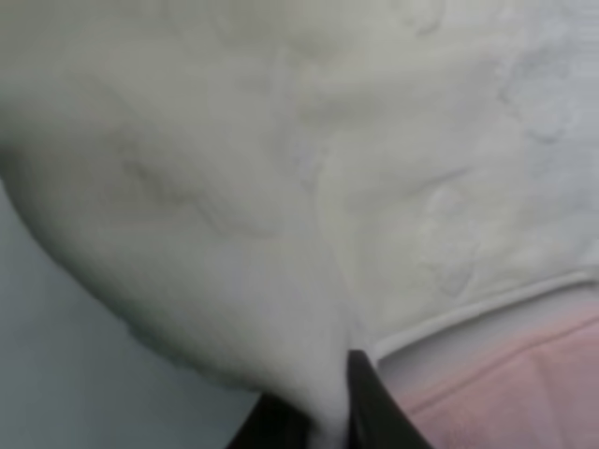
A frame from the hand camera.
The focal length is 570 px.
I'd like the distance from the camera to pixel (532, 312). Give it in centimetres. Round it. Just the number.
22
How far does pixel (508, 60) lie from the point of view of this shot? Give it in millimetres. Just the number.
201
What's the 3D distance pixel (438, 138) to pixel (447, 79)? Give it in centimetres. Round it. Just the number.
2
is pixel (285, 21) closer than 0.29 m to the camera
Yes
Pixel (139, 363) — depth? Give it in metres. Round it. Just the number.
0.20
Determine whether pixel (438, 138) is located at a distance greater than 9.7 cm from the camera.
Yes
